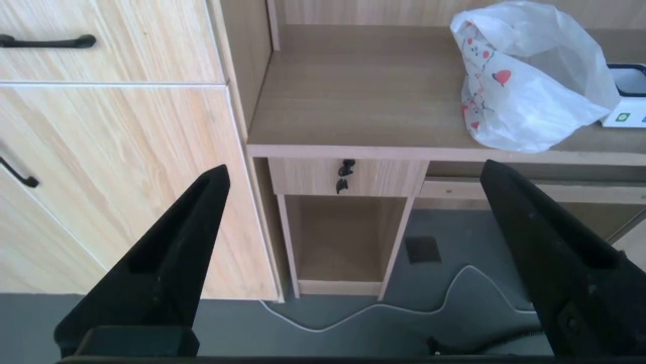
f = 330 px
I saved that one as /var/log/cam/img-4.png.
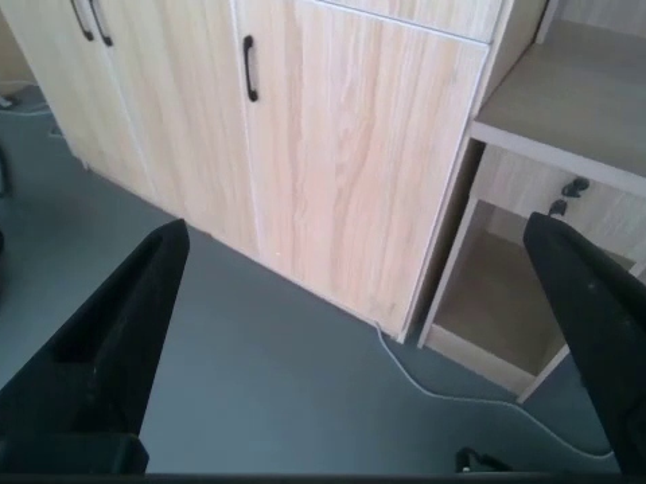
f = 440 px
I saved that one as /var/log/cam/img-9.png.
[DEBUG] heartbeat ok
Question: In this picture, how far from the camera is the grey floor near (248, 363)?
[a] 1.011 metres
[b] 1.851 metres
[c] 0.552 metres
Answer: a

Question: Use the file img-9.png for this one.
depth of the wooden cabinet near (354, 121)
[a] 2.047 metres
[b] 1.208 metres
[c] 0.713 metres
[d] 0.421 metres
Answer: c

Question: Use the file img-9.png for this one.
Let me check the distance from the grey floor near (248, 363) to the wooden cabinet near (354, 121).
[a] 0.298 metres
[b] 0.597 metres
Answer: b

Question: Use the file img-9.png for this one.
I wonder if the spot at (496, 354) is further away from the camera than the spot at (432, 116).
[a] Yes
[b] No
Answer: a

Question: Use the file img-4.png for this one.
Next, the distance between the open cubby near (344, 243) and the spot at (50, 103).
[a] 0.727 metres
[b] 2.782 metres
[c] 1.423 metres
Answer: a

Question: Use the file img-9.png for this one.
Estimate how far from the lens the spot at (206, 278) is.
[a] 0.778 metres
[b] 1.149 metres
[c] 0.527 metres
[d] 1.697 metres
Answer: b

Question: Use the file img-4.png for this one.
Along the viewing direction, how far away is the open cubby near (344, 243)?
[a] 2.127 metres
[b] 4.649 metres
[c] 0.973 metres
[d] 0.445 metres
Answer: c

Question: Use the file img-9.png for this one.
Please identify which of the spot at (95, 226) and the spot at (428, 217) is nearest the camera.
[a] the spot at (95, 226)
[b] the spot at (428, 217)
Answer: b

